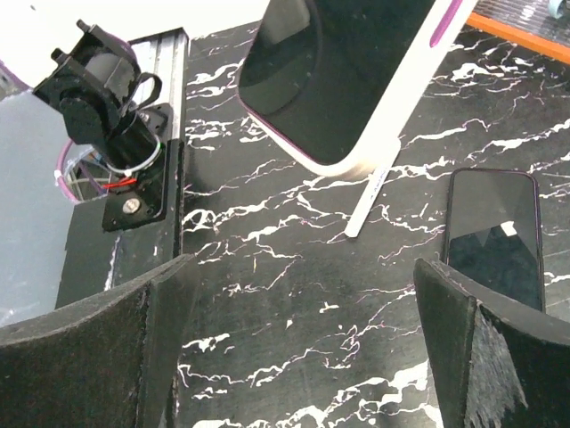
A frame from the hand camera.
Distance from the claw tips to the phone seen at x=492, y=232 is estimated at 23 cm.
